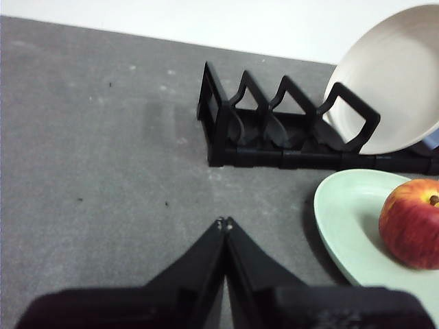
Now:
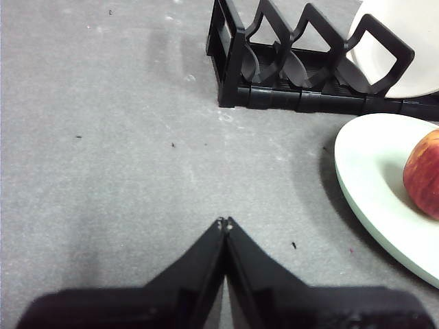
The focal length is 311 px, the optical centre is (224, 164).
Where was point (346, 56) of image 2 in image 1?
[323, 118]
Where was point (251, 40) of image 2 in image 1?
[236, 106]
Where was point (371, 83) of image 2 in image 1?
[346, 141]
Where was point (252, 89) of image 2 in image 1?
[238, 150]
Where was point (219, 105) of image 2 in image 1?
[209, 165]
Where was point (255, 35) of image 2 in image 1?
[240, 102]
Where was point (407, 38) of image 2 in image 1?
[374, 102]
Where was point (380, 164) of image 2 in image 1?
[358, 216]
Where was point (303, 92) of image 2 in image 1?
[284, 151]
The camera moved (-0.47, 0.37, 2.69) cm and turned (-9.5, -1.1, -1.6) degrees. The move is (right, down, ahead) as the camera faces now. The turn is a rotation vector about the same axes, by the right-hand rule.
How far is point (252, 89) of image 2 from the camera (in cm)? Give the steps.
Same point in image 1: (238, 150)
Lens distortion: small
Corrected for the turn = (238, 150) rotated by (9.5, 1.1, 1.6) degrees = (245, 98)
Shift in y = 98 - 89 = 9 px, too small to triangulate
Depth by eye ≈ 31.4 cm
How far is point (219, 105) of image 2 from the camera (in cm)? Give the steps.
Same point in image 1: (209, 165)
Lens distortion: small
Corrected for the turn = (209, 165) rotated by (9.5, 1.1, 1.6) degrees = (216, 113)
Shift in y = 113 - 105 = 8 px, too small to triangulate
Depth by eye ≈ 31.7 cm
